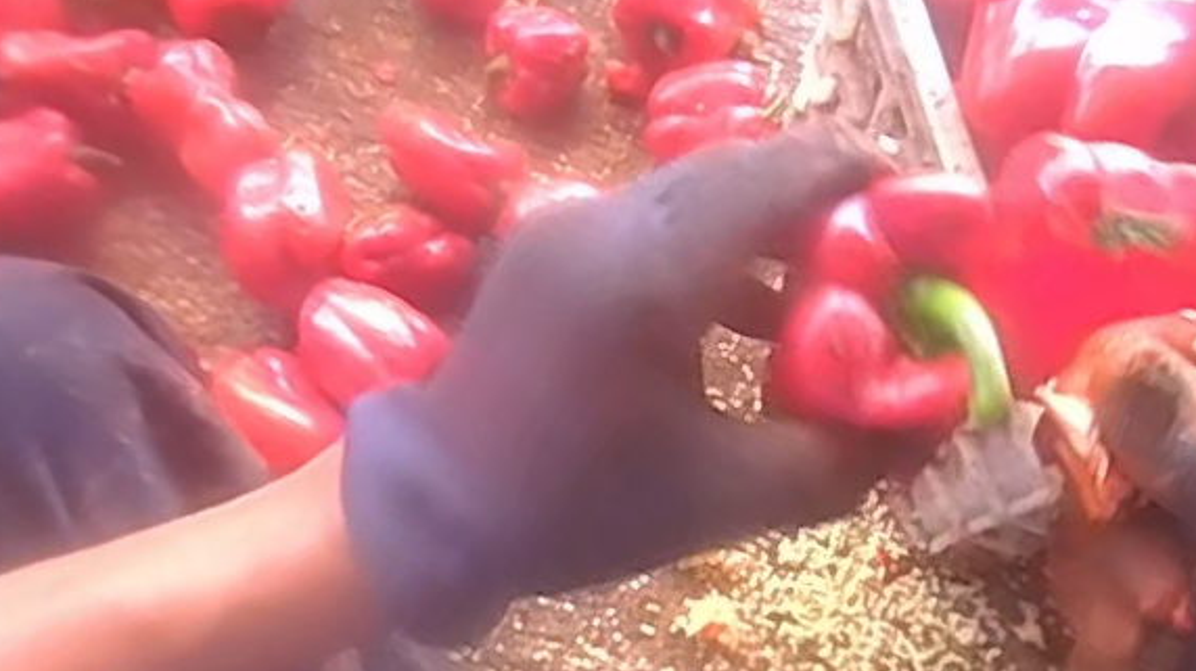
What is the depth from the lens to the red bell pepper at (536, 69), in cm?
81.8
